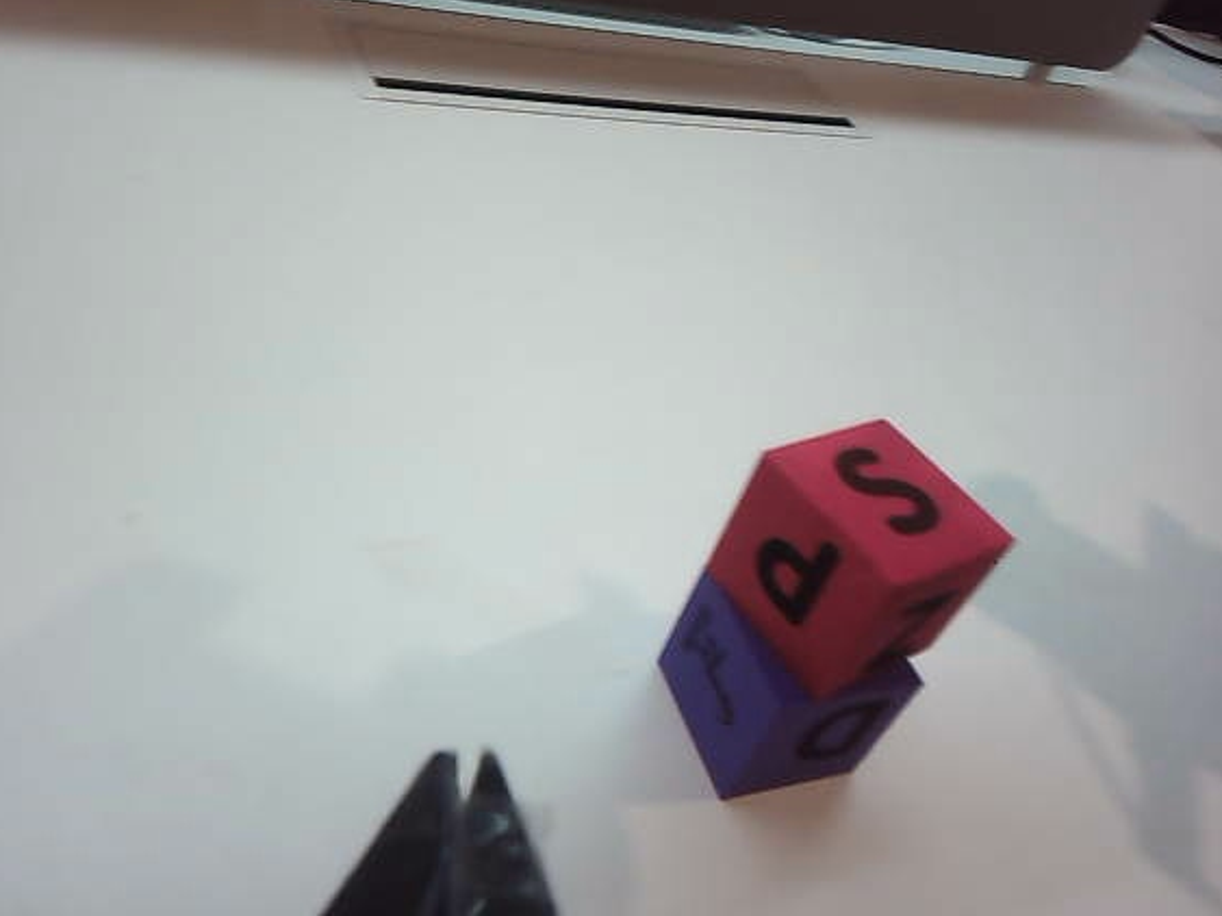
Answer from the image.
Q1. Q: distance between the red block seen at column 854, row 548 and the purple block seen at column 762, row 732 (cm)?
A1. 6.6 centimetres

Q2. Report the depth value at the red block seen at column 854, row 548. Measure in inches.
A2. 10.0 inches

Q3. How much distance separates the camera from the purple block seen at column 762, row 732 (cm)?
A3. 28.2 centimetres

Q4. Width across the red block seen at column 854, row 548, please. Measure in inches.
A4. 2.8 inches

